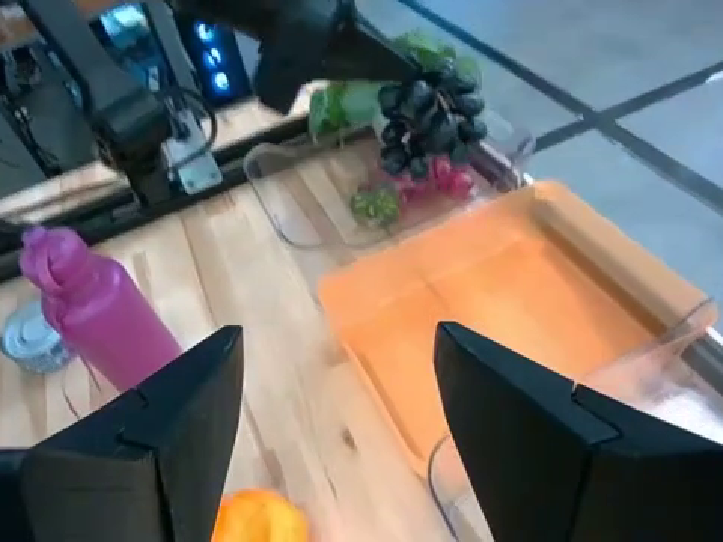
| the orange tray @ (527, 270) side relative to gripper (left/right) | Right |
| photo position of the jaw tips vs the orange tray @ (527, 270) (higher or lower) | Lower |
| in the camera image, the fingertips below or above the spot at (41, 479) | Above |
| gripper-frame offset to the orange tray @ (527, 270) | 21.1 cm right / 11.6 cm down / 35.2 cm forward |
